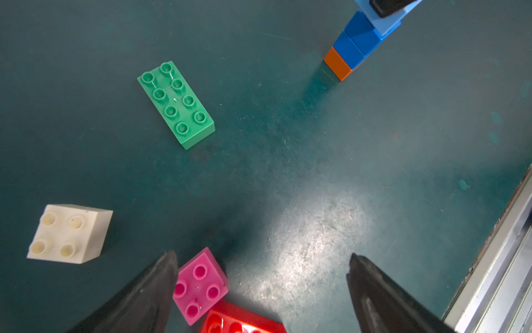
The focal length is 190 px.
In this shot, which object is farther from the gripper's fingertips, the cream brick located at (68, 233) or the pink brick located at (200, 285)?
1) the pink brick 2) the cream brick
-> 2) the cream brick
Which is farther from the robot gripper's fingertips: the red brick located at (242, 320), or the green brick located at (176, 104)?
1) the green brick 2) the red brick
-> 1) the green brick
